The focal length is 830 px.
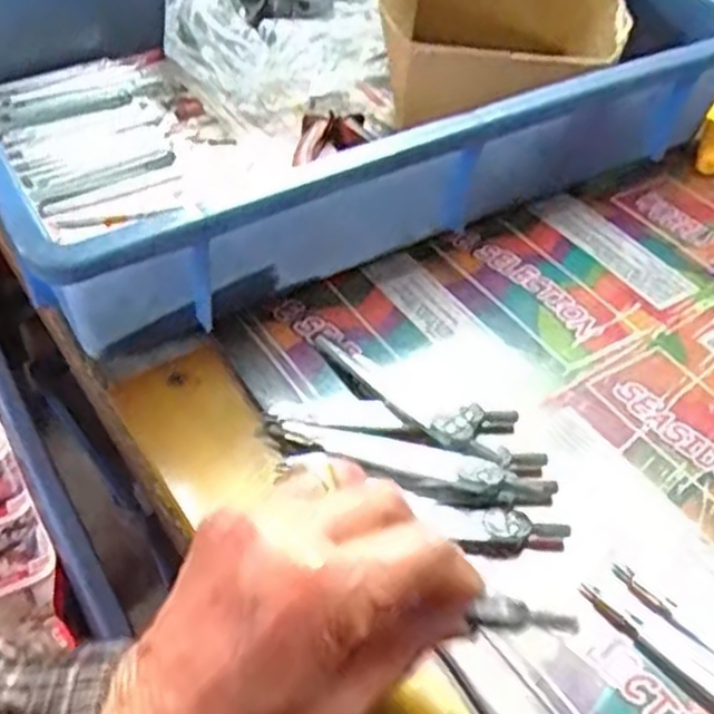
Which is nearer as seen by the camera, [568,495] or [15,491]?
[568,495]

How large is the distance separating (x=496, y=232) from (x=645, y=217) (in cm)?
8.8

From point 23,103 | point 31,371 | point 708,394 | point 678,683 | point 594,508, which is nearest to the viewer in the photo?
point 678,683

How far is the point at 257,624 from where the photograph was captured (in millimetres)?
215

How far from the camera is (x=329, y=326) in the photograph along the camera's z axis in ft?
1.347

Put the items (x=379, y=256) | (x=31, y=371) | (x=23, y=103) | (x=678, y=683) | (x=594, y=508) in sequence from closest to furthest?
1. (x=678, y=683)
2. (x=594, y=508)
3. (x=379, y=256)
4. (x=23, y=103)
5. (x=31, y=371)

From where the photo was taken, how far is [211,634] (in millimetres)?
219

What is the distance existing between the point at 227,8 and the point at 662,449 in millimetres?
362

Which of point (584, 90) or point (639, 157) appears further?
point (639, 157)

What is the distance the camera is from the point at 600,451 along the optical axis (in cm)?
37.3

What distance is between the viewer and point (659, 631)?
12.38 inches

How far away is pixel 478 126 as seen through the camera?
396 millimetres

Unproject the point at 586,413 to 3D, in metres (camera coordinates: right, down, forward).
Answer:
(0.103, 0.026, 0.386)

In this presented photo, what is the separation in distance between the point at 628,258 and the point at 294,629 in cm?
32.0

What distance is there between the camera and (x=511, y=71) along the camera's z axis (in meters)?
0.458

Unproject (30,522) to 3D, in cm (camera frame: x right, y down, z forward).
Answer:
(-20.4, 10.4, 50.5)

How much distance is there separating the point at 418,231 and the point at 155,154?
16.0cm

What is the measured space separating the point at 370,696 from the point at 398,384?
16.9cm

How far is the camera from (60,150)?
0.490 meters

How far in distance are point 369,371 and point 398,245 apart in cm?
8.7

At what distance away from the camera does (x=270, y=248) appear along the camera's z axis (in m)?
0.384

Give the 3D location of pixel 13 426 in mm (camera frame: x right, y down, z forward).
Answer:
(-202, 41, 474)
